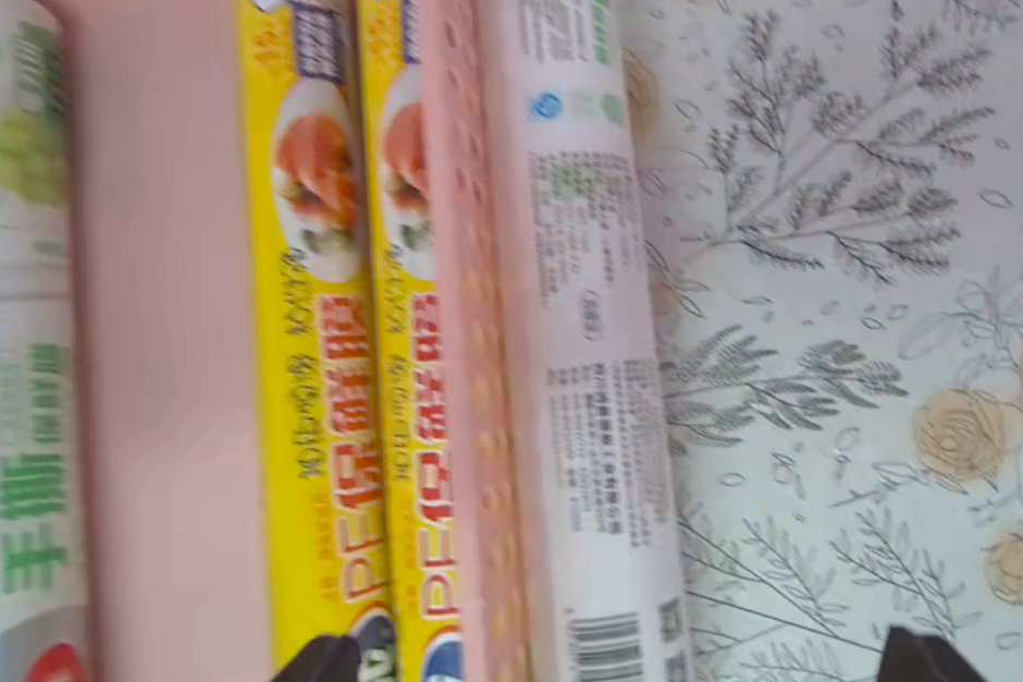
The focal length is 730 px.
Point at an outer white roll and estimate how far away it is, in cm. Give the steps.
Location: (580, 332)
Edge pixels: (504, 290), (646, 275)
Apparent size = √((646 − 504)² + (290 − 275)²) = 143 px
Actual size ≈ 4.4 cm
Distance = focal length × actual size / apparent size = 730 × 4.4 / 143 = 22.5 cm
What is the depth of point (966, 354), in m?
0.239
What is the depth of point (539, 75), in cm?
23.0
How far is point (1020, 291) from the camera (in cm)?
23.8
